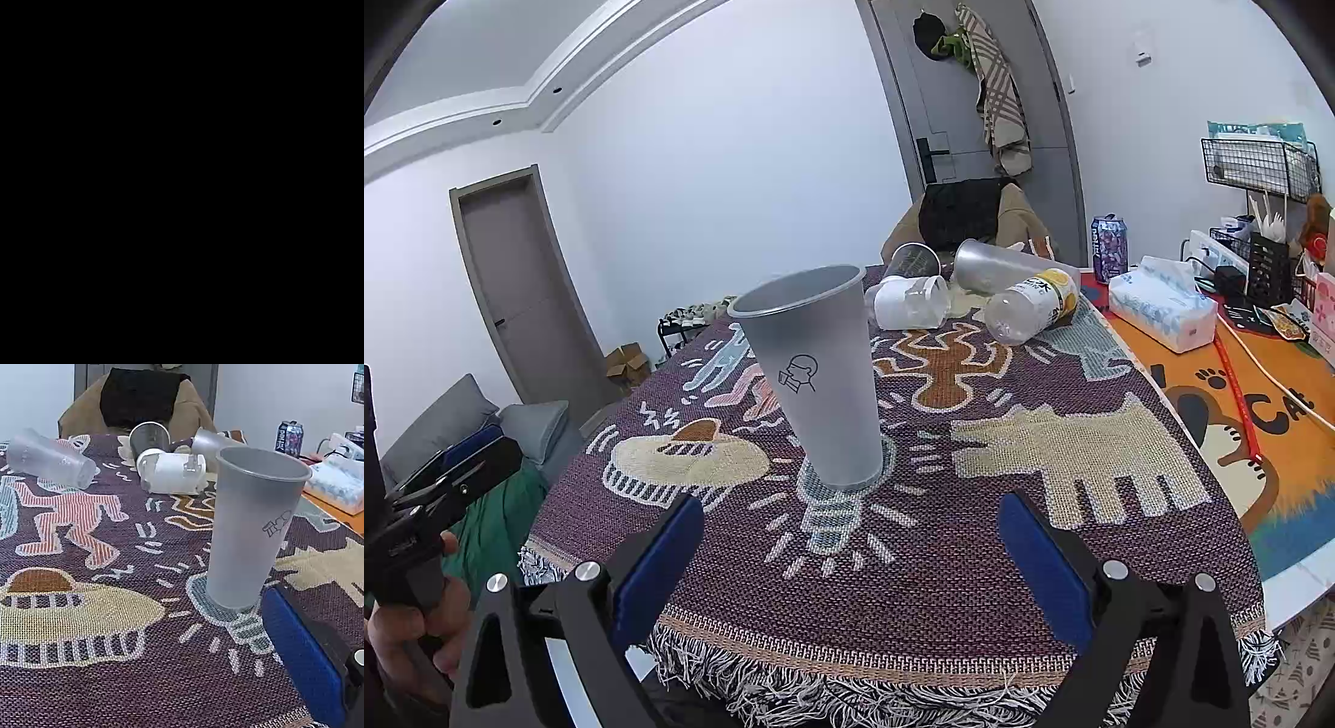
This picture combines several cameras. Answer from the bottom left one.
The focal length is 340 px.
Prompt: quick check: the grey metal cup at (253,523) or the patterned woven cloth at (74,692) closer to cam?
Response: the patterned woven cloth

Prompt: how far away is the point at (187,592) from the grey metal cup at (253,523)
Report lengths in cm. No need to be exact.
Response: 12 centimeters

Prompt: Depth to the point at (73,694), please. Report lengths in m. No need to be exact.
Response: 0.23 meters

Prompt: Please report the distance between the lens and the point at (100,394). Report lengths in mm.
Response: 1142 millimeters

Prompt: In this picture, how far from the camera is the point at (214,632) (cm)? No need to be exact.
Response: 31 centimeters

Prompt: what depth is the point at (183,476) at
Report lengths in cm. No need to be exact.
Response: 54 centimeters

